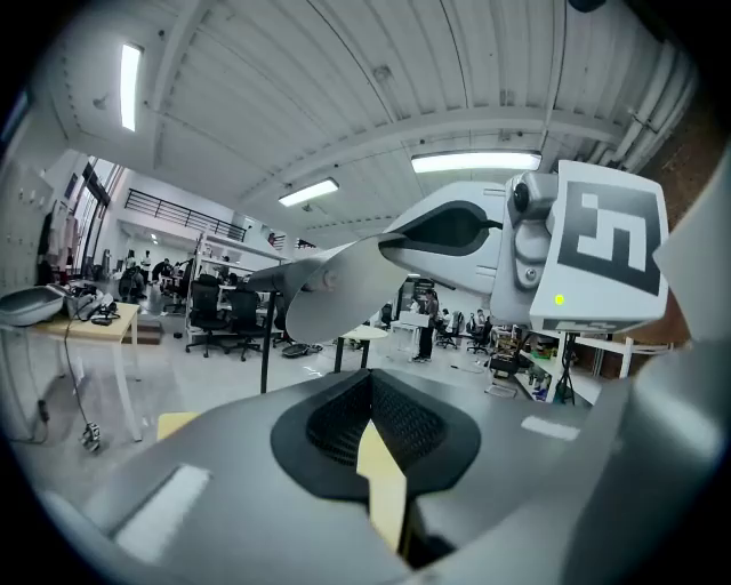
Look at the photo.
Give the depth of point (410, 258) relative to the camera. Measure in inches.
Somewhere near 5.6 in.

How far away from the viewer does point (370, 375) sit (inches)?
Around 3.8 in.

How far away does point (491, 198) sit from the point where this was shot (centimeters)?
Looks like 11.2 cm.

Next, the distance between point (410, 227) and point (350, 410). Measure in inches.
Best guess: 5.8 in.

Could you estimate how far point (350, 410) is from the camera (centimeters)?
About 8.1 cm from the camera.

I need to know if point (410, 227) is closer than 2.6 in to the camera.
no

